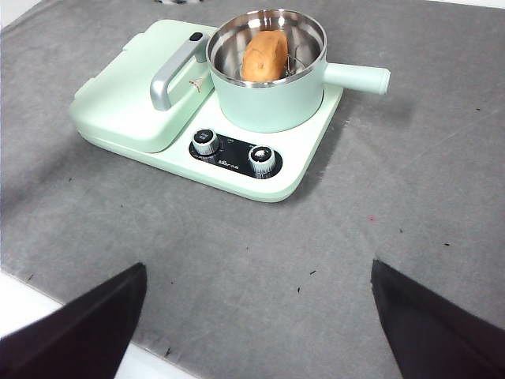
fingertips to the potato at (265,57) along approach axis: 38 centimeters
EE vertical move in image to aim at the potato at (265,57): up
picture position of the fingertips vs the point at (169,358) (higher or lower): higher
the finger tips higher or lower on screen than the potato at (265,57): lower
